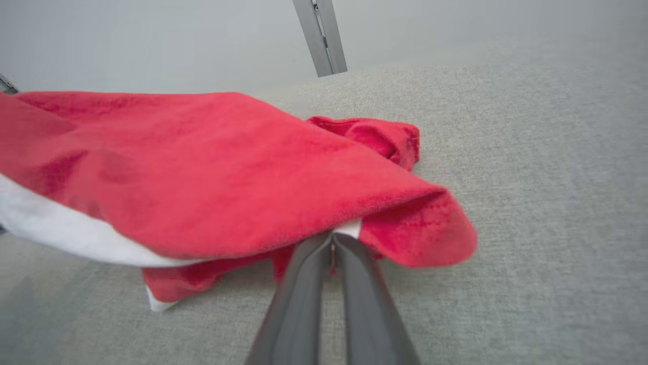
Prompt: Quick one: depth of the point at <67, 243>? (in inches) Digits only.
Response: 4.0

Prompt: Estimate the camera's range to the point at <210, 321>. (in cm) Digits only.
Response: 13.2

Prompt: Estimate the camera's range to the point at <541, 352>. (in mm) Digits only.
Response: 87

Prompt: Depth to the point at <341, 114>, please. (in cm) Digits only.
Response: 22.6

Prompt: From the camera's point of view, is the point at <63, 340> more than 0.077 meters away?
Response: yes

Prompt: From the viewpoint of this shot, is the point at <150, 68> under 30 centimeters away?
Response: no

